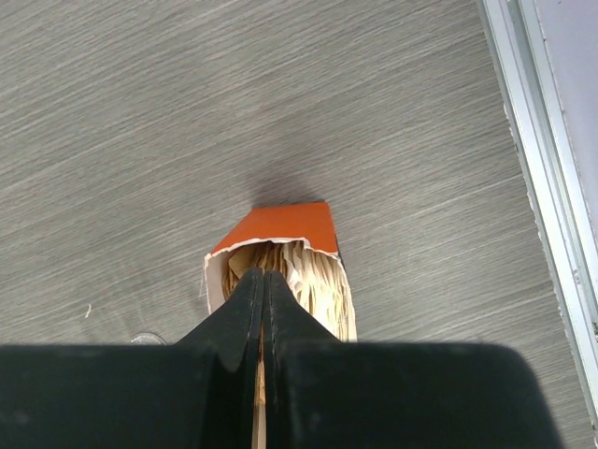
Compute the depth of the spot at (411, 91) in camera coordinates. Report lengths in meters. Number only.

0.273

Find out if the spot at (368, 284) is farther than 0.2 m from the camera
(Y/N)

Y

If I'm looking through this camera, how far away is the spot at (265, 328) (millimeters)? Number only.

90

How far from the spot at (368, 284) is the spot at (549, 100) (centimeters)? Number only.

17.5

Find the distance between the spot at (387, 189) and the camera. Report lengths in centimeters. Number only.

28.4

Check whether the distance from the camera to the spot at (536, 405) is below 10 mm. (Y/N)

N

